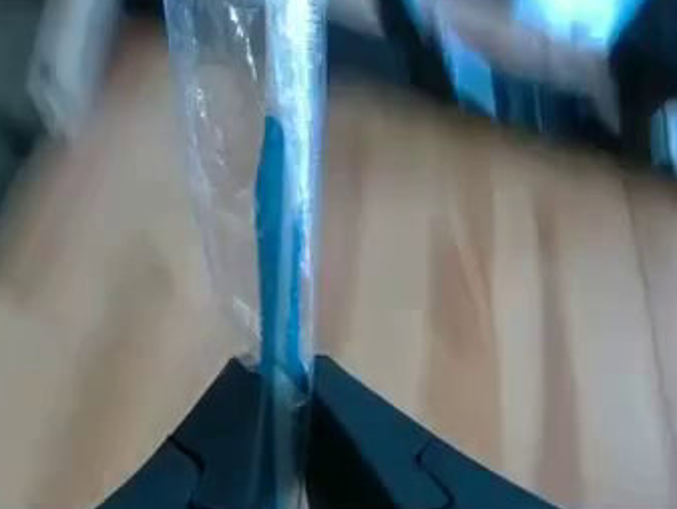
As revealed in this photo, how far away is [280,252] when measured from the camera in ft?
0.30

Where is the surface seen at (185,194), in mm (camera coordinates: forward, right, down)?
(361, -86, -34)

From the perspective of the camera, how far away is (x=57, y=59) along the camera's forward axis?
0.38m

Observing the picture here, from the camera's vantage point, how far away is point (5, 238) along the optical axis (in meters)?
0.31

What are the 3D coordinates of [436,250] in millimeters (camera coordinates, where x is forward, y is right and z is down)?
(396, 55, -2)

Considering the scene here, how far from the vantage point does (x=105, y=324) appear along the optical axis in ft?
0.99

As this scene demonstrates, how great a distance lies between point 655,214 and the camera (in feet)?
1.56

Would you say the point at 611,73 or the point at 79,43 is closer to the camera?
the point at 79,43

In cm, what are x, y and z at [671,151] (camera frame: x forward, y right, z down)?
(49.5, 22.6, -7.0)

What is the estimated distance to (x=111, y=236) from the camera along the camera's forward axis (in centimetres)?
33.0

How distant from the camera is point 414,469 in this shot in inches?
2.74

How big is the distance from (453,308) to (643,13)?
0.24m

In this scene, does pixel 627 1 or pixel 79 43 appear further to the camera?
pixel 627 1

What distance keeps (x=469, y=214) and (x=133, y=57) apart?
9.26 inches

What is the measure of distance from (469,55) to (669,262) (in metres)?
0.19

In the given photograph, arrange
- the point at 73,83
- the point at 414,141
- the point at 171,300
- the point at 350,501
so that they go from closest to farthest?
the point at 350,501 < the point at 171,300 < the point at 73,83 < the point at 414,141

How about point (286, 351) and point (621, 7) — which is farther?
point (621, 7)

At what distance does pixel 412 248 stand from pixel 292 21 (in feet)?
1.01

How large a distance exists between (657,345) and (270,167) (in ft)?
1.23

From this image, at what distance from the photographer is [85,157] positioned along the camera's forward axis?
355mm

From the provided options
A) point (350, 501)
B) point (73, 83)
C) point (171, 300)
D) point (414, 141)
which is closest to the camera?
point (350, 501)

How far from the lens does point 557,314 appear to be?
0.40 metres

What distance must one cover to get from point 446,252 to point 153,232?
170 millimetres
